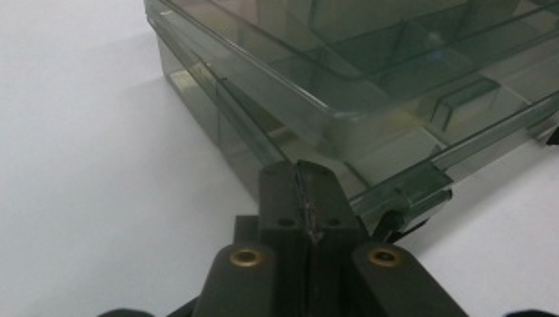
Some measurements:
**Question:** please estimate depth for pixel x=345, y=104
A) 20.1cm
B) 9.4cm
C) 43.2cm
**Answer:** B) 9.4cm

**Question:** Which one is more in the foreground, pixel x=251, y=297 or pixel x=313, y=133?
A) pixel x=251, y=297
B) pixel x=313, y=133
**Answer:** A) pixel x=251, y=297

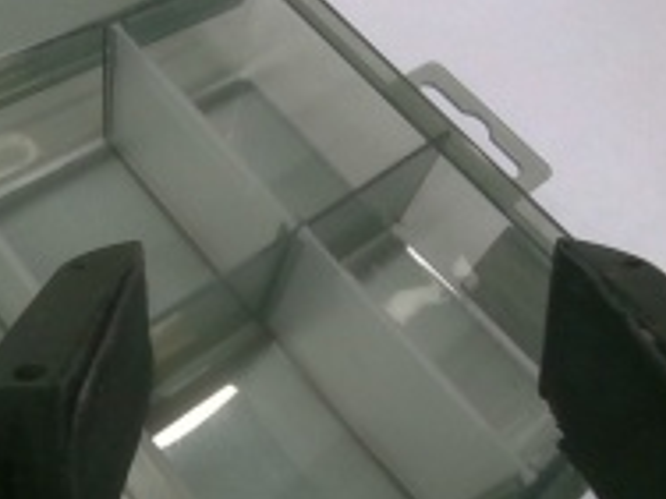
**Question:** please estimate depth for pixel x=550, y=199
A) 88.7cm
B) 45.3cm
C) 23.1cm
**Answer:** C) 23.1cm

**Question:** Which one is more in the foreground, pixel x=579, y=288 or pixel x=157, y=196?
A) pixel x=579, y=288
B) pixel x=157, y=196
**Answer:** A) pixel x=579, y=288

